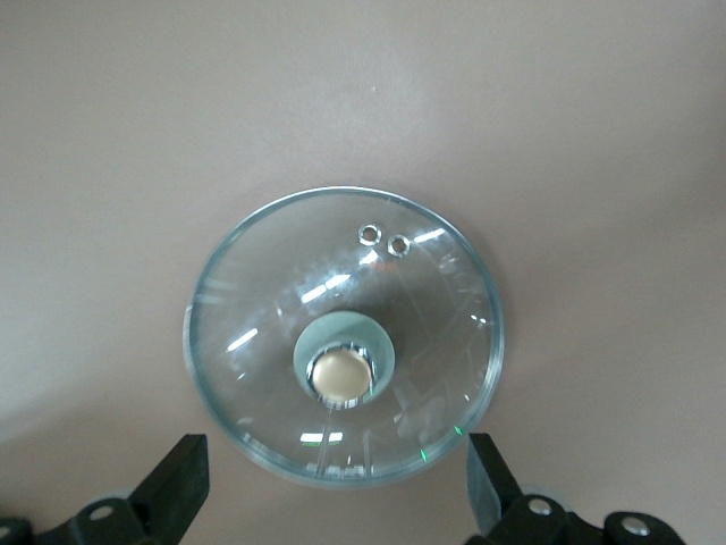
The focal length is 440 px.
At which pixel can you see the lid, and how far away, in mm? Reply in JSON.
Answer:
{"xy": [261, 341], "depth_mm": 332}

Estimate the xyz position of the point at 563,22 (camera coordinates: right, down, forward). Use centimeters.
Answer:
(13.0, -16.9, 28.9)

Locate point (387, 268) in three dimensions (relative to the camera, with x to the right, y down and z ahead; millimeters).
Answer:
(15, -7, 322)

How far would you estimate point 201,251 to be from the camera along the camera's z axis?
1.046 ft

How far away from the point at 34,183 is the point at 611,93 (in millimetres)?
407

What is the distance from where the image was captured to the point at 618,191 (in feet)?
1.026

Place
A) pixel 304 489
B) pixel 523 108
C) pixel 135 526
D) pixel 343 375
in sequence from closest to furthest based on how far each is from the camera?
pixel 135 526 < pixel 343 375 < pixel 523 108 < pixel 304 489

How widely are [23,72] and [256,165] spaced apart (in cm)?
16.4

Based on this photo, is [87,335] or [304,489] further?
[304,489]

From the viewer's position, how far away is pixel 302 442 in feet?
1.151

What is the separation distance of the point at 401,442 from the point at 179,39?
333 mm

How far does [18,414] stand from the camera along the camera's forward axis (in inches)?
13.56

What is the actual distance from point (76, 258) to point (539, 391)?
364 millimetres

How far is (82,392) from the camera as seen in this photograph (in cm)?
34.1

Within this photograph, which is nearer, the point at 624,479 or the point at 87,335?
the point at 87,335

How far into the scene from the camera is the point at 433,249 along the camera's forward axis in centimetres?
31.9

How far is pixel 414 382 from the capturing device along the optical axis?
340mm

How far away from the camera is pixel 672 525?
1.221 ft
